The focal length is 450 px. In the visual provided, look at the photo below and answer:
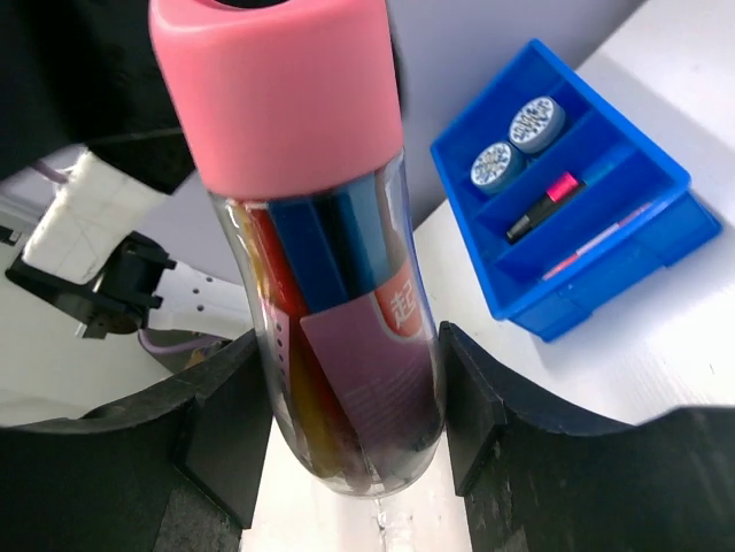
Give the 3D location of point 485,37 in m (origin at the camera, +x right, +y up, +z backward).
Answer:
(0.150, 0.327, -0.621)

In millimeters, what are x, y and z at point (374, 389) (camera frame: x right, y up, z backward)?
(-1, -26, -99)

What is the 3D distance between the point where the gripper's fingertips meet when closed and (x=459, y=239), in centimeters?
53.4

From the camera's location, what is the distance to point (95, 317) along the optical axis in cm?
42.9

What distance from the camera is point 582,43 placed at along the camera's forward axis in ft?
2.085

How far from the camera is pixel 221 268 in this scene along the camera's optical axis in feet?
2.613

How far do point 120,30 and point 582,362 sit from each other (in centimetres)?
43.7

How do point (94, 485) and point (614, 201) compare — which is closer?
point (94, 485)

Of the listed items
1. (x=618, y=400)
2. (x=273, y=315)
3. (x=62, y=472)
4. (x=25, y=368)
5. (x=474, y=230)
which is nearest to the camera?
(x=62, y=472)

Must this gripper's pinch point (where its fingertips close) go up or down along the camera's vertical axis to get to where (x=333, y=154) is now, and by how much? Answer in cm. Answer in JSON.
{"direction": "up", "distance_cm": 3.8}

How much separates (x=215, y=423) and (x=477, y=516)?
54mm

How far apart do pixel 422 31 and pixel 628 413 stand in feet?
1.721

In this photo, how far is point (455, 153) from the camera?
0.677m

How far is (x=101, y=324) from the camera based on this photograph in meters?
0.438

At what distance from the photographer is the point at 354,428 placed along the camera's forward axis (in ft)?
0.338

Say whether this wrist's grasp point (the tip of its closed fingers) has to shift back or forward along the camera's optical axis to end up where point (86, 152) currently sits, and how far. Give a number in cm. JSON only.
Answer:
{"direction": "forward", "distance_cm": 14.5}

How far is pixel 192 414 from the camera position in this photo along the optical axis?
0.250ft

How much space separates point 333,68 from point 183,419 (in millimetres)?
61

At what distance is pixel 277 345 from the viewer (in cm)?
9.6

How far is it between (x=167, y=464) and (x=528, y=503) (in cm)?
5.2

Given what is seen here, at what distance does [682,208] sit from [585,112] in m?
0.191

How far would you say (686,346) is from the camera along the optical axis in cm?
37.0

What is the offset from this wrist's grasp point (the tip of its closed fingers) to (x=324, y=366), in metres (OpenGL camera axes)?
(-0.005, 0.000, 0.055)

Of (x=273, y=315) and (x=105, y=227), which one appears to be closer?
(x=273, y=315)

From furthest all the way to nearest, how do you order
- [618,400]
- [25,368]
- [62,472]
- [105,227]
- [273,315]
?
1. [25,368]
2. [618,400]
3. [105,227]
4. [273,315]
5. [62,472]

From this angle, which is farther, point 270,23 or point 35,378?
point 35,378

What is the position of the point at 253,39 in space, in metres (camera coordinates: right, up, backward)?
(-0.018, 0.033, -0.064)
